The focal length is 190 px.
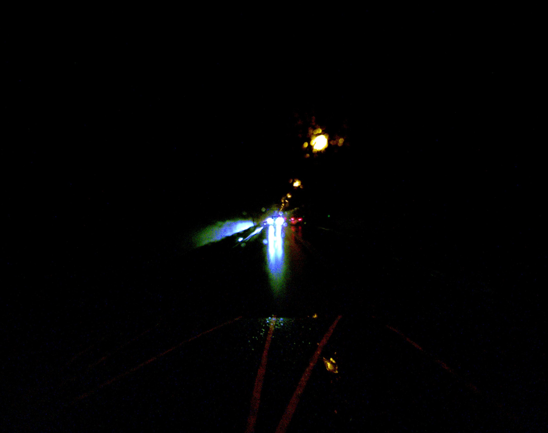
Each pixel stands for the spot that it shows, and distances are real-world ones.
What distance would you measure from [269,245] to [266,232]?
933 centimetres

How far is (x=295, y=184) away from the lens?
19578 millimetres

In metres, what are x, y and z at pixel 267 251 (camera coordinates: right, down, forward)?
(-0.35, 1.58, 9.25)

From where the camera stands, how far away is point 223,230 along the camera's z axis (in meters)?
12.9

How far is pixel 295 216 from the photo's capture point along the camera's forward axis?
32.2 metres

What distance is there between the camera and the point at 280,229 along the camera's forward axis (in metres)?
23.7

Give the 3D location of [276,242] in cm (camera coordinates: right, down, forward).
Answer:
(7, 151, 1214)

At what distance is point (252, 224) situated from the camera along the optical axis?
2702 cm

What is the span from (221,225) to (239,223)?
5409mm

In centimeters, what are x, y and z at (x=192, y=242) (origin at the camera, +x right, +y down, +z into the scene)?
(-343, 98, 800)

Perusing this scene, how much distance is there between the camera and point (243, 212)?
810 inches

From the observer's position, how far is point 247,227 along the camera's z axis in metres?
22.1

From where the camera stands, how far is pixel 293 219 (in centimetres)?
3200

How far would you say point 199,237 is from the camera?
8.72 meters
